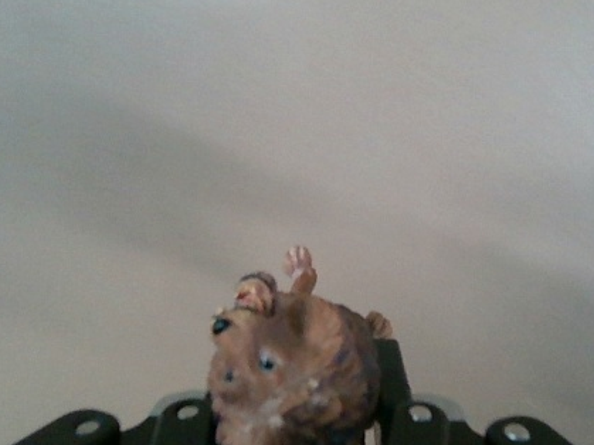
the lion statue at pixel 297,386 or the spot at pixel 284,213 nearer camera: lion statue at pixel 297,386
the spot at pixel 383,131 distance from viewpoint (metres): 0.317
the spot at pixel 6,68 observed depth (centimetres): 34.9
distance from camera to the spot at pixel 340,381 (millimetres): 116
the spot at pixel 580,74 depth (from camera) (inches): 11.3
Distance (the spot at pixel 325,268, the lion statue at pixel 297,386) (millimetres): 235
